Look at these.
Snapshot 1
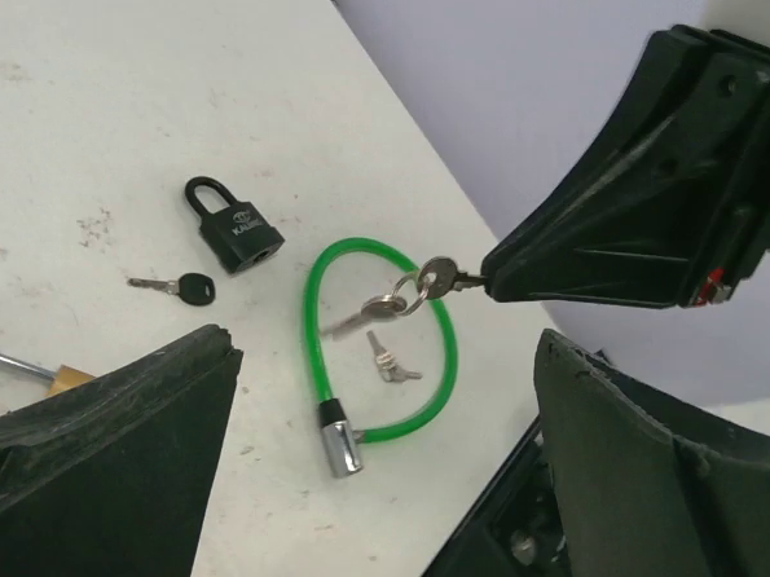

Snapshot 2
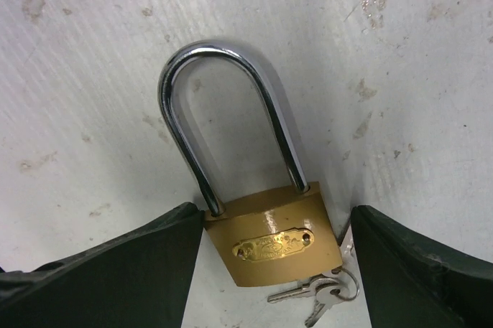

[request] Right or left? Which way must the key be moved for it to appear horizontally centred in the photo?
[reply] left
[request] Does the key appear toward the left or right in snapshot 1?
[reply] left
